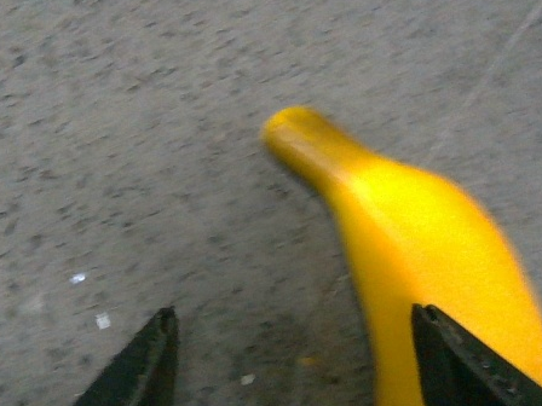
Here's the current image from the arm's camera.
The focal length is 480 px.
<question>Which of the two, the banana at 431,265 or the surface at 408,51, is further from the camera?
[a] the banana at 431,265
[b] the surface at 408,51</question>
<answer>[b]</answer>
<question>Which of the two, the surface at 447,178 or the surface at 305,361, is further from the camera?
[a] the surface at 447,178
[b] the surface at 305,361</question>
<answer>[a]</answer>
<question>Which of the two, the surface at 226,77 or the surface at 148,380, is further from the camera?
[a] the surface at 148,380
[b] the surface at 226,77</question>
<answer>[b]</answer>
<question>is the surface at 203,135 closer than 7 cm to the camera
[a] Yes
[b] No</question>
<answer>[b]</answer>
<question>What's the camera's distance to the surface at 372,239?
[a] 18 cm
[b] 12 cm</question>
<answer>[b]</answer>
